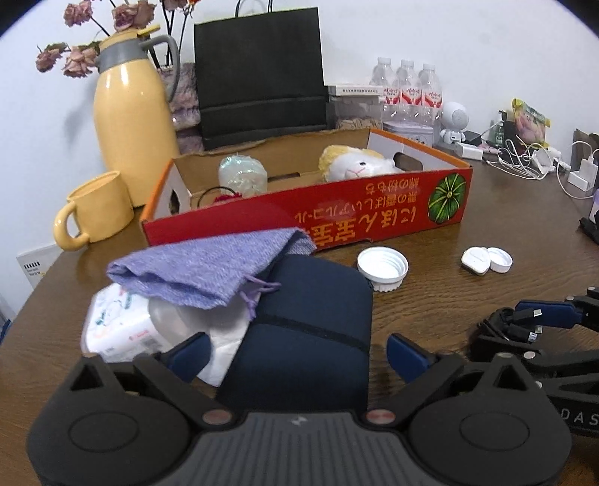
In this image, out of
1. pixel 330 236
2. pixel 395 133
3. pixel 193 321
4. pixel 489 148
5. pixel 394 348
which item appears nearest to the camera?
pixel 394 348

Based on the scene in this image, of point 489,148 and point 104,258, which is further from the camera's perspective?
point 489,148

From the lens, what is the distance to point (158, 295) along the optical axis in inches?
4.99

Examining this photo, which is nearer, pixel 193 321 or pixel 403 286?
pixel 193 321

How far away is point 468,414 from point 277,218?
18.6 cm

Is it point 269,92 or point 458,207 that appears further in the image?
point 269,92

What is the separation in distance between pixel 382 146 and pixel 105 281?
429mm

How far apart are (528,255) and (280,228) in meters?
0.27

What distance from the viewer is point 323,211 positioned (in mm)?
222

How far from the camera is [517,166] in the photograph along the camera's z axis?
19.53 inches

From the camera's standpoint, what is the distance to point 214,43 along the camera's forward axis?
392 mm

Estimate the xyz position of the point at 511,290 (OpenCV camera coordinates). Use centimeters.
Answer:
(19.1, 1.9, 19.8)

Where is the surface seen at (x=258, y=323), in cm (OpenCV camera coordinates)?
(-2.2, 2.9, 14.6)

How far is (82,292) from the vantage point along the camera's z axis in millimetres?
238

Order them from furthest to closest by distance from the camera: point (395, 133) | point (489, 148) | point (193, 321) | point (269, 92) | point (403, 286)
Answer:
point (489, 148) > point (395, 133) > point (269, 92) > point (403, 286) > point (193, 321)

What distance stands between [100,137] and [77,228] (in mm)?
153

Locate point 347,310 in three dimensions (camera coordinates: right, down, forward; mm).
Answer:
(27, 23, 158)

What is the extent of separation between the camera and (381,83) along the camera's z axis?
52.2 centimetres

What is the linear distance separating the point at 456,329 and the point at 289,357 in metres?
0.13

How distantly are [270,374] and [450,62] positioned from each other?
82.8 centimetres

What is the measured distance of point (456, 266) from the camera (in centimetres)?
22.8

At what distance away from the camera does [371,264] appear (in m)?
0.21

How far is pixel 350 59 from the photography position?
514 mm
